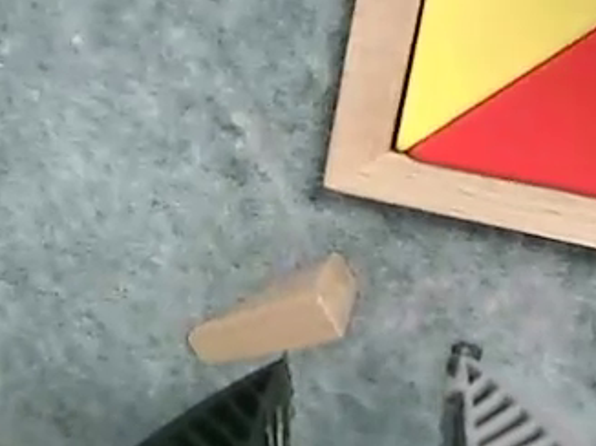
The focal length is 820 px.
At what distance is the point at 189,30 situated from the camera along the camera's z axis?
0.15m

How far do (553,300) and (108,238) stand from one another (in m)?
0.09

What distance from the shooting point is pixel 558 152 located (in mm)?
133

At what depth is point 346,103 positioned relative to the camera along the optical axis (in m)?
0.14

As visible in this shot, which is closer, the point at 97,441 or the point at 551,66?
the point at 551,66

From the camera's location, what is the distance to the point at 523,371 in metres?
0.16

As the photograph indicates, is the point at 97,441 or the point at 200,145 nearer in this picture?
the point at 200,145

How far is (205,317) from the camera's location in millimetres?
169

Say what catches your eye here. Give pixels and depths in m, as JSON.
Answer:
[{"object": "small tan wooden block", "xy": [276, 315], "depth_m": 0.153}]

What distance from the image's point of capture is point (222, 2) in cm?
14.5

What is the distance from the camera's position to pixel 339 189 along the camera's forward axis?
0.14 meters

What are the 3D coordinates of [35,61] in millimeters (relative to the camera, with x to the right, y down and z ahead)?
(-48, -30, 156)

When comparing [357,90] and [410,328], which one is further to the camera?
[410,328]

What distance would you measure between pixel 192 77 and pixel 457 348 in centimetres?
7.2

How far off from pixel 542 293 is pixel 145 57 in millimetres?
85

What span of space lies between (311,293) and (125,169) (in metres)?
0.04

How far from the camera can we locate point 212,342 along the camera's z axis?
0.16 m

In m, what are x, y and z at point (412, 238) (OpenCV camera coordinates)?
(0.021, 0.003, 0.154)
